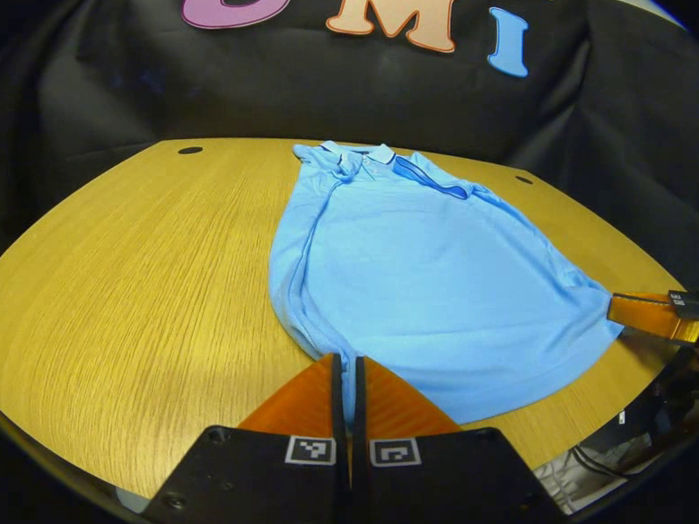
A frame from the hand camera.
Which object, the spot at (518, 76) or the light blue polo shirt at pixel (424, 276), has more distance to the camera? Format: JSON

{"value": "spot at (518, 76)"}

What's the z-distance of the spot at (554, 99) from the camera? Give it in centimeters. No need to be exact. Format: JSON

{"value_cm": 60}

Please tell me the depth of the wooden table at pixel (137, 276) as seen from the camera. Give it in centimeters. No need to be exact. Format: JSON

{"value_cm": 19}

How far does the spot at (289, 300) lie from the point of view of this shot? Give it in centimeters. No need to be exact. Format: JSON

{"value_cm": 19}

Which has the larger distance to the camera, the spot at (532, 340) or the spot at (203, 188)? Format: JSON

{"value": "spot at (203, 188)"}

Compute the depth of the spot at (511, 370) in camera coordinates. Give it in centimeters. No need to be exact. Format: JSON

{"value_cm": 16}

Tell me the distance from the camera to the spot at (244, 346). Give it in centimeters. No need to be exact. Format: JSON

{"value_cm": 16}

